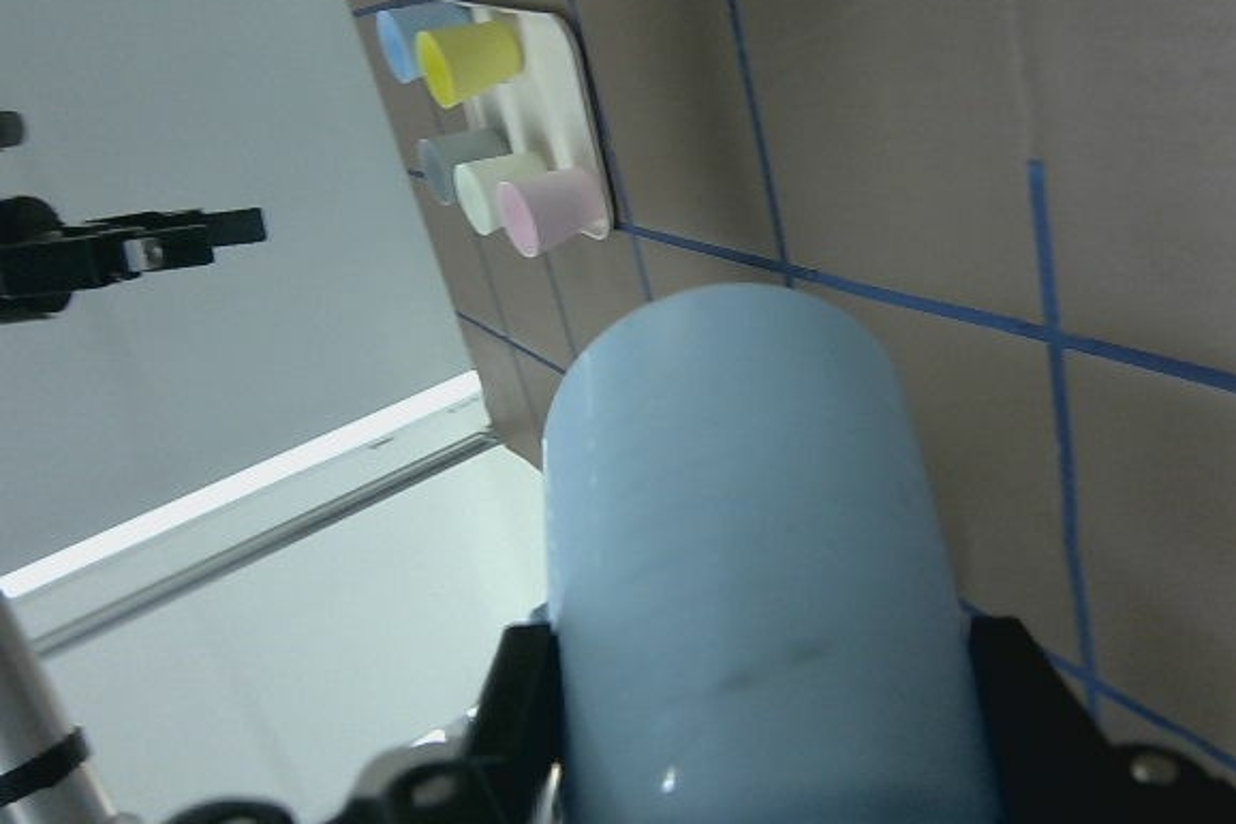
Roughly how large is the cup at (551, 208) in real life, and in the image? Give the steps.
Real size ≈ 9.9 cm
Opposite edges: (503, 224), (599, 194)
Size in pixels = √((599 − 503)² + (224 − 194)²) = 101 px
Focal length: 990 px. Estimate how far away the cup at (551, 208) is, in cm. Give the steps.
Distance = focal length × real size / size in pixels = 990 × 9.9 / 101 = 97.0 cm
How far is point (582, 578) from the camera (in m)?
0.146
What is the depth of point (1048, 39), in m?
0.482
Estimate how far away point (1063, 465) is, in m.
0.591
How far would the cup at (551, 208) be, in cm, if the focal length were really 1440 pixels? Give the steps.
Distance = focal length × real size / size in pixels = 1440 × 9.9 / 101 = 141.1 cm
